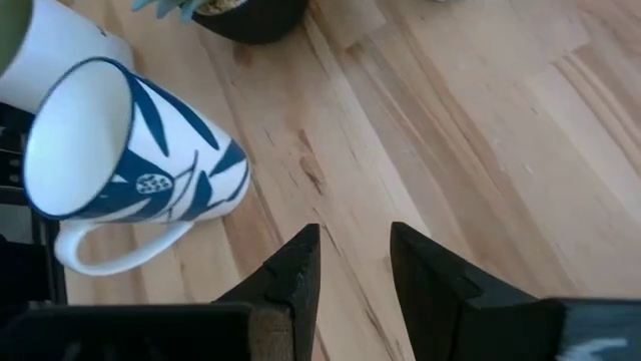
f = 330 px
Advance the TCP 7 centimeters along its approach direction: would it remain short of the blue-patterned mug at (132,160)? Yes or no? No.
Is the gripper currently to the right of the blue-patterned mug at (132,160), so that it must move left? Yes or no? Yes.
